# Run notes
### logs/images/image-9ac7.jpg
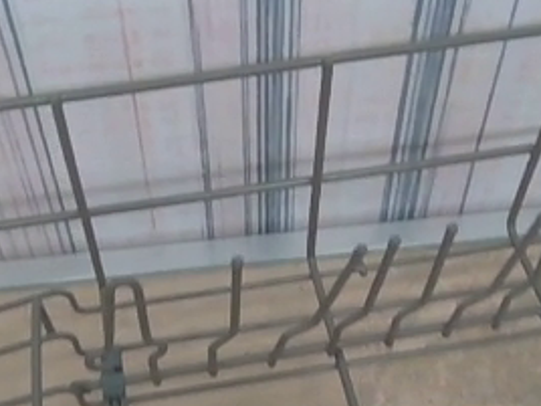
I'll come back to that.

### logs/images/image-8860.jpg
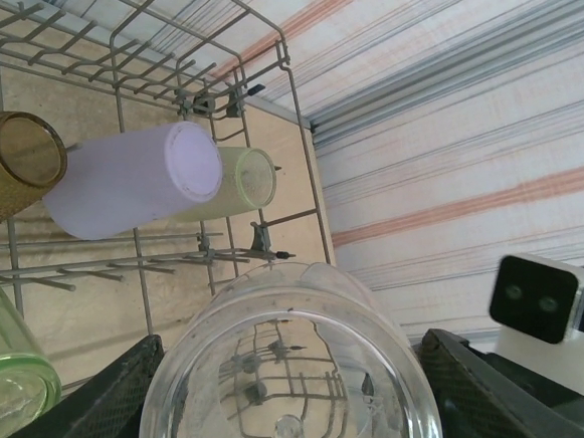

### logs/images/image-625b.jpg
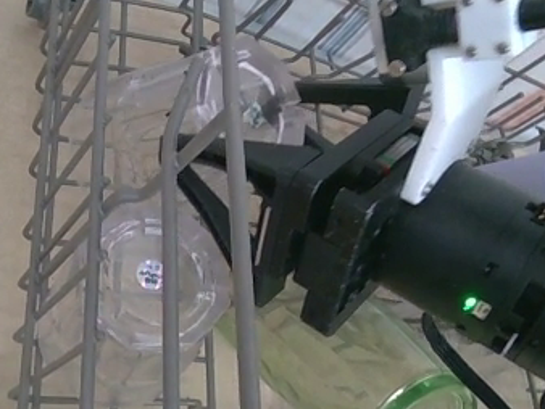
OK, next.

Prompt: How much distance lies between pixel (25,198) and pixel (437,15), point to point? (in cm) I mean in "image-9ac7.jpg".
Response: 24.8

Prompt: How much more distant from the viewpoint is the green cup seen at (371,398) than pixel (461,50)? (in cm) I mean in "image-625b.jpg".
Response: 9.5

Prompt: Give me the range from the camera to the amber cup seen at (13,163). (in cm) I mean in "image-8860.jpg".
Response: 22.6

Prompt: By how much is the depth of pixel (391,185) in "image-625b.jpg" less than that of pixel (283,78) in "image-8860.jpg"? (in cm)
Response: 47.0

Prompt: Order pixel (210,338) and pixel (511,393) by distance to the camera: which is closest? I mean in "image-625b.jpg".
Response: pixel (210,338)

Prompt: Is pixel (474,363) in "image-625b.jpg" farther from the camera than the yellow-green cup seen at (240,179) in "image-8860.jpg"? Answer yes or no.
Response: Yes.

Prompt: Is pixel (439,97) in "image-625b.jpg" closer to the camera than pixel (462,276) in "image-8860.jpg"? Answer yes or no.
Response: Yes.

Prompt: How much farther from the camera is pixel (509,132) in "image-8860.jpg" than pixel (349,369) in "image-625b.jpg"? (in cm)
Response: 37.5

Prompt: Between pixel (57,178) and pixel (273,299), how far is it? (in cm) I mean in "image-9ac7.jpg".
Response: 14.2

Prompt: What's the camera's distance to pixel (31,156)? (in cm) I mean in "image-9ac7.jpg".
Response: 43.7

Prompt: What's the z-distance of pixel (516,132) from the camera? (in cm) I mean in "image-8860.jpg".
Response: 66.9

